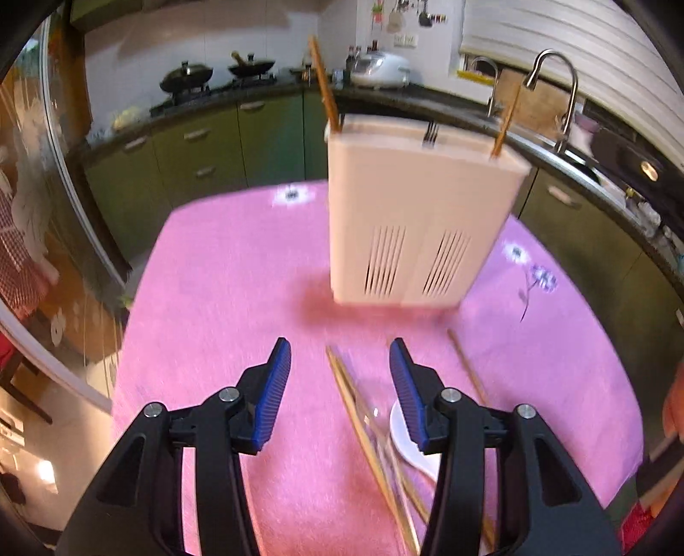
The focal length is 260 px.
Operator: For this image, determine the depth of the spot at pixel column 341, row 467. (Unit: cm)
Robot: roughly 15.3 cm
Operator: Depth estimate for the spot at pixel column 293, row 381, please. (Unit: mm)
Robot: roughly 199 mm
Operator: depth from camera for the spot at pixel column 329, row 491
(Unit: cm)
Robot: roughly 14.0 cm
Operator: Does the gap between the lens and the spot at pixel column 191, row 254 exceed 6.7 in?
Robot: yes
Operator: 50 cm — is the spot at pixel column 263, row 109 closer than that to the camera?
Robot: no
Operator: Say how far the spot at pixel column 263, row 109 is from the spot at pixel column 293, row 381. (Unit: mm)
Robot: roughly 1453 mm
